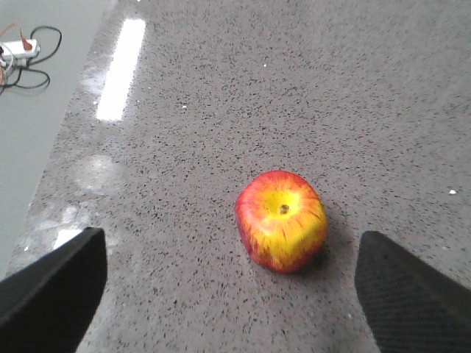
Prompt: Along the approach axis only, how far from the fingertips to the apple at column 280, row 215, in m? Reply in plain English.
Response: In the pointing direction, the distance still to close between the jaws and the apple at column 280, row 215 is 0.133 meters.

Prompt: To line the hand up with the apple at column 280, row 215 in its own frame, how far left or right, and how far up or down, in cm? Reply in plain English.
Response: To line the gripper up with the apple at column 280, row 215 in its own frame, it should move 3.5 centimeters to the right and 5.9 centimeters down.

